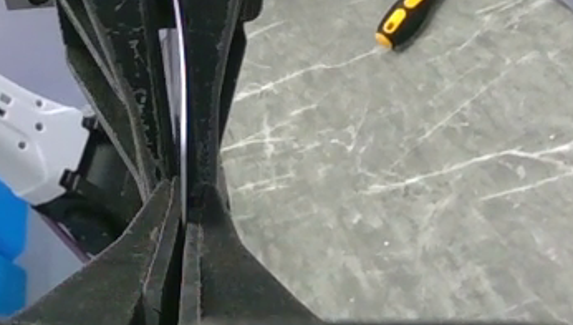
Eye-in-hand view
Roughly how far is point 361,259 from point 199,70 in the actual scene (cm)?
36.5 cm.
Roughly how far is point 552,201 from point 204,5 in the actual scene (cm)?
34.3 cm.
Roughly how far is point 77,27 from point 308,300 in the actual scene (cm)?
36.0 cm.
